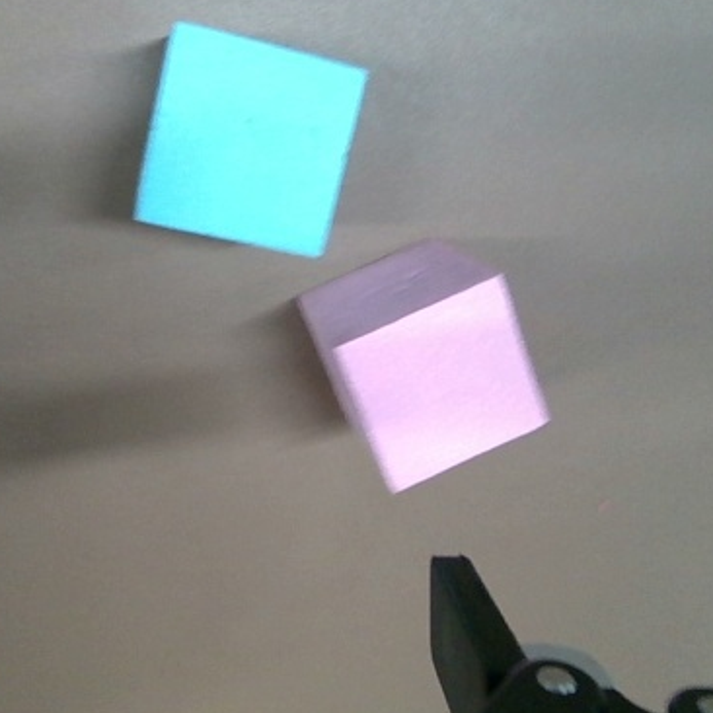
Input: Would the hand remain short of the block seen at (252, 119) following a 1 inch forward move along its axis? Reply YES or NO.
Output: YES
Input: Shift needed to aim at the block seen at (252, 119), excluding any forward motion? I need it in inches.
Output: right: 0 inches, up: 4 inches
